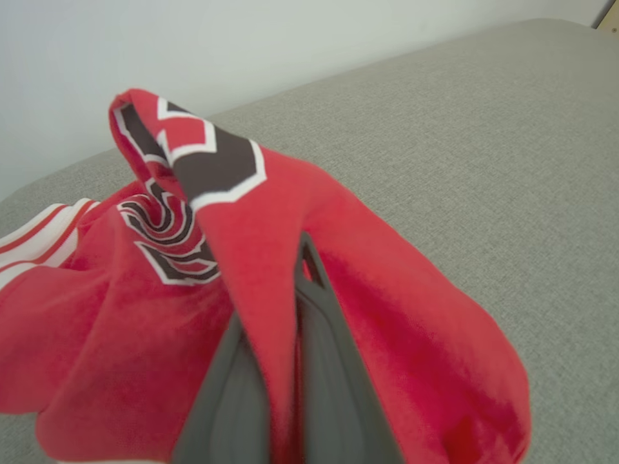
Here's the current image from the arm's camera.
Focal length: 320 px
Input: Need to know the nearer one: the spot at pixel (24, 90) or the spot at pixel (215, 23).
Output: Closer: the spot at pixel (24, 90)
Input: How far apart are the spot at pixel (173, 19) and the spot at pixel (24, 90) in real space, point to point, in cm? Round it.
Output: Roughly 15 centimeters.
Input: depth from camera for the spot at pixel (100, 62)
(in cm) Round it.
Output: 27 centimeters from the camera.
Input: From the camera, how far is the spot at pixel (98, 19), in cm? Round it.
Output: Maybe 25 centimeters.
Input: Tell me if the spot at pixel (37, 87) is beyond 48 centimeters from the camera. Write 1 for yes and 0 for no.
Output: 0
